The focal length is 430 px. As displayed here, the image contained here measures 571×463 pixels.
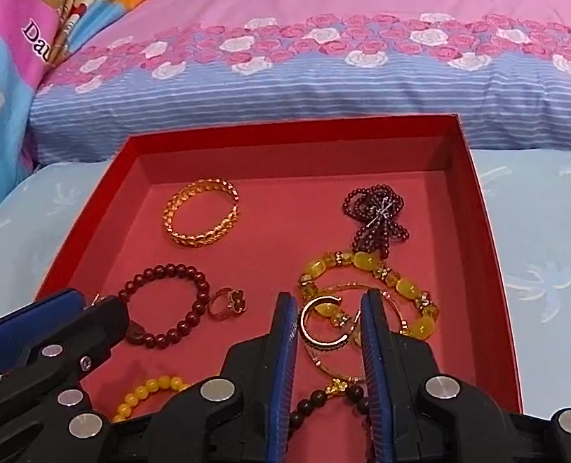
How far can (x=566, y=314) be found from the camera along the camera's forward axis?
0.647ft

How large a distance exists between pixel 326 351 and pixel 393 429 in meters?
0.150

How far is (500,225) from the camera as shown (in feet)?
0.813

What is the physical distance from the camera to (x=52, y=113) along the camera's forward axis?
0.424m

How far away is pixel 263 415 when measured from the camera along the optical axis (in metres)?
0.077

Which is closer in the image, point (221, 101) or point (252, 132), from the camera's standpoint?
point (252, 132)

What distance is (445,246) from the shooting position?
24.7 centimetres

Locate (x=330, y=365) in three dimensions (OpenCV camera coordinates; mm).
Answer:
(22, 68, 213)

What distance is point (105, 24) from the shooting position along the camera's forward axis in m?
0.559

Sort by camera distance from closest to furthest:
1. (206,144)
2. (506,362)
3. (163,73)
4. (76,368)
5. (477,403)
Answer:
(477,403) → (76,368) → (506,362) → (206,144) → (163,73)

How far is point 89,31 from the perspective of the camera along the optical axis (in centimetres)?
53.8

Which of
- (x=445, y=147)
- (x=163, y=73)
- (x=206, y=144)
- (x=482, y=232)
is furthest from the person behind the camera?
(x=163, y=73)

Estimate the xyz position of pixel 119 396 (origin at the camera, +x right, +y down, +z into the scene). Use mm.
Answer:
(-94, 93, 220)

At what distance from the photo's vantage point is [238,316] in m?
0.244

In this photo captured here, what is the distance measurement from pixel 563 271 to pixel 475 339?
0.075 m

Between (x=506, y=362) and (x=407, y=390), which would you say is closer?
(x=407, y=390)

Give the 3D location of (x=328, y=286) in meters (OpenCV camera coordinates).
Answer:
(0.024, 0.031, 0.245)

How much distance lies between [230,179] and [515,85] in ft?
0.780

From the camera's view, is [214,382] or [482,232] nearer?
[214,382]

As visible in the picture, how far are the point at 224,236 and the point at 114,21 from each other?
19.05 inches

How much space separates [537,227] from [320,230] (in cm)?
14.0

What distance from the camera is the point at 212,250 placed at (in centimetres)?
28.2

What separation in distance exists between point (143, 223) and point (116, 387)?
13.0cm
